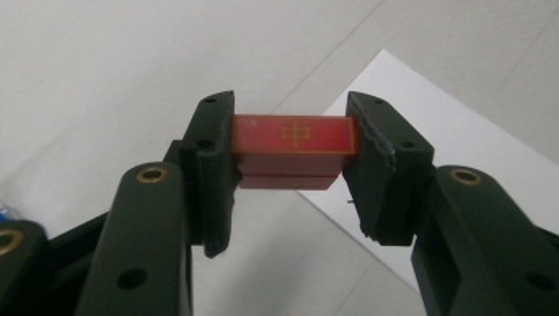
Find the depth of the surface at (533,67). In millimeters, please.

223 millimeters

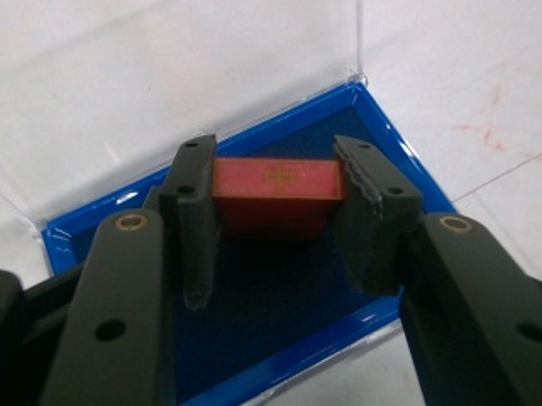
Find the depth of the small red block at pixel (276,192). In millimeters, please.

96 millimeters

